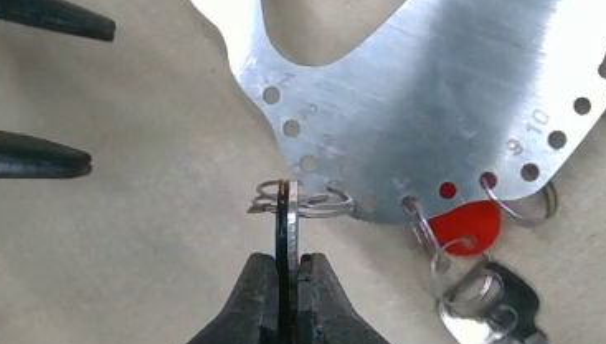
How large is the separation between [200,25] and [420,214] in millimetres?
83

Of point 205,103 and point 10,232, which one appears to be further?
point 10,232

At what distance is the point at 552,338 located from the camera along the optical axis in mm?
184

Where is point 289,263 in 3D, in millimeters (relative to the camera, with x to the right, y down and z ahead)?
(-3, 17, 133)

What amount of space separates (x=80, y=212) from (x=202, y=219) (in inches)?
1.67

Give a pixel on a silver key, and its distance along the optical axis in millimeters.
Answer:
[492, 306], 188 millimeters

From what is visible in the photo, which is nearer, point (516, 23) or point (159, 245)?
point (516, 23)

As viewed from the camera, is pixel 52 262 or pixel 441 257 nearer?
pixel 441 257

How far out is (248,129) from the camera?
0.205 m

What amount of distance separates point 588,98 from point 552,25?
0.75 inches

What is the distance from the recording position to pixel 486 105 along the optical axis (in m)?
0.175

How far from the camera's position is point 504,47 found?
172 millimetres

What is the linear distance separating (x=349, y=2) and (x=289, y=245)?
8.3 centimetres

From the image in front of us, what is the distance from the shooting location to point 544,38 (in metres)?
0.170

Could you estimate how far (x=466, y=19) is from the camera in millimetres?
174

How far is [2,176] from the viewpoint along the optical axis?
5.76 inches

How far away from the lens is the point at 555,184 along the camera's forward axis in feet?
0.593

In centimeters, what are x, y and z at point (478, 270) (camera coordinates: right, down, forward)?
(4.6, 2.6, 18.8)
